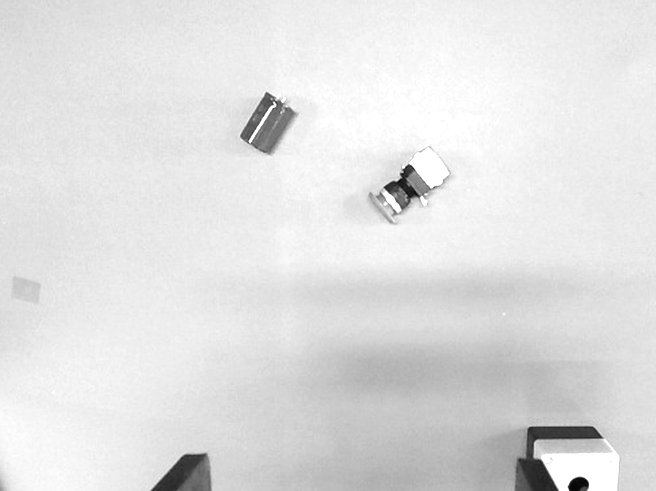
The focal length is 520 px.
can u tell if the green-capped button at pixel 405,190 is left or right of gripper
Right for the green-capped button at pixel 405,190.
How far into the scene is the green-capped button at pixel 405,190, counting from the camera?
Around 51.1 cm.
